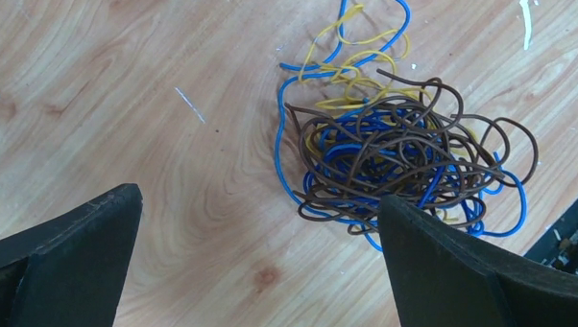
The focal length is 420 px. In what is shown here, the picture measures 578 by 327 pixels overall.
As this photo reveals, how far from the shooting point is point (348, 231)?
0.240 meters

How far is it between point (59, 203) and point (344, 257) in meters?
0.157

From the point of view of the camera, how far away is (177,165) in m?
0.212

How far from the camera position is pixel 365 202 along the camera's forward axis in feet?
0.675

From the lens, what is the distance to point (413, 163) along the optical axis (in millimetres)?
197

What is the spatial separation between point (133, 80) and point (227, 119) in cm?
5.0

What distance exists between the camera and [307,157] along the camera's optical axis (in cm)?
21.2

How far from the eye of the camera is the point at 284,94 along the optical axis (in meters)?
0.218

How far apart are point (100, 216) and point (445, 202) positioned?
157mm

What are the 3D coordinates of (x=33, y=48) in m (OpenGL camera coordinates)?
(-0.122, 0.055, -0.186)

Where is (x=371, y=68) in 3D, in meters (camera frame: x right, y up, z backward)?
(0.044, 0.052, -0.226)

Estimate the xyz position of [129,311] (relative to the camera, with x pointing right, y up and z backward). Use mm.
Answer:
(-86, -79, -220)

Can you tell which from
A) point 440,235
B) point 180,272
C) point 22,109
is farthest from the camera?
point 180,272

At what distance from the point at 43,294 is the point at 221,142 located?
0.453 feet

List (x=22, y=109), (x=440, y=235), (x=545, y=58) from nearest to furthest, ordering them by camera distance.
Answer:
(x=440, y=235), (x=22, y=109), (x=545, y=58)

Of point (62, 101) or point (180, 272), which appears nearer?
point (62, 101)

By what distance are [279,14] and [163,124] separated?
0.268ft

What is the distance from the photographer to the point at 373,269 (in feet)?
0.817

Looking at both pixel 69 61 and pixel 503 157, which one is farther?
pixel 503 157

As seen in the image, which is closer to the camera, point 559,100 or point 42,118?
point 42,118

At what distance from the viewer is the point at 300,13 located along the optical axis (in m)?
0.212

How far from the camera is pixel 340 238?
0.240 meters

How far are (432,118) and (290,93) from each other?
7.1cm
